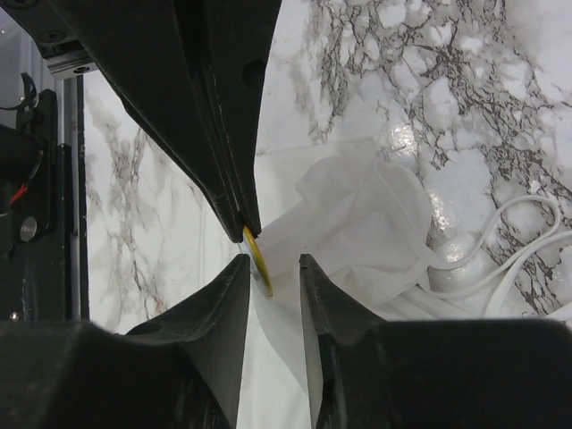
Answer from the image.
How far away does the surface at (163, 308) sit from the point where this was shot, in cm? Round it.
The camera is 31 centimeters from the surface at (163, 308).

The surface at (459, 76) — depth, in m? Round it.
It's roughly 0.25 meters from the lens.

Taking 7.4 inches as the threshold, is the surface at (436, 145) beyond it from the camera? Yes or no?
Yes

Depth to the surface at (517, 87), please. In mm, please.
Close to 231 millimeters.

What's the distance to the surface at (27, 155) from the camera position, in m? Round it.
0.41 meters.

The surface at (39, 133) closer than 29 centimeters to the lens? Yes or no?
No

